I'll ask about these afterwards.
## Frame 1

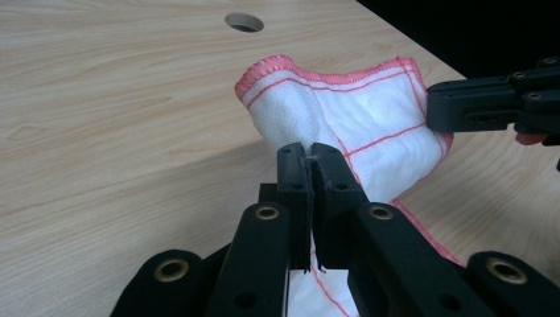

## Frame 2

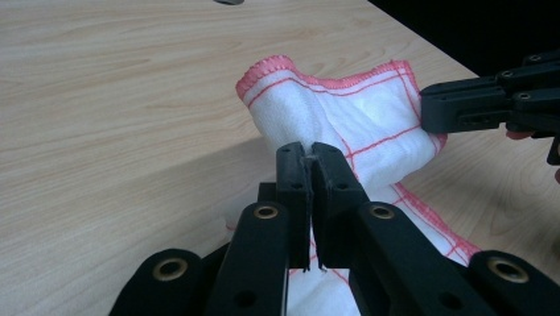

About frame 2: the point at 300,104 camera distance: 102 mm
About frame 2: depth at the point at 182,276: 56 mm
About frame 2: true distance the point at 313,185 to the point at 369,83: 105 mm
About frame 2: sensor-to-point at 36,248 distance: 143 mm
